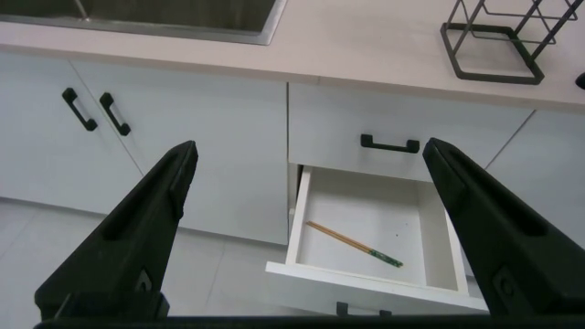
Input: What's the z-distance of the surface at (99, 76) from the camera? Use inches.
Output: 20.9
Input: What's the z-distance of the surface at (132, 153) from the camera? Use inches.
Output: 27.6
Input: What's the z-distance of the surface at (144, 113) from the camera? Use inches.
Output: 23.0
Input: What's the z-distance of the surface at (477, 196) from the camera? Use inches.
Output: 3.8
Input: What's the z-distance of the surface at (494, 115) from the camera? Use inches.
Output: 18.0
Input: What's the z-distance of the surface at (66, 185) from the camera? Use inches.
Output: 35.0
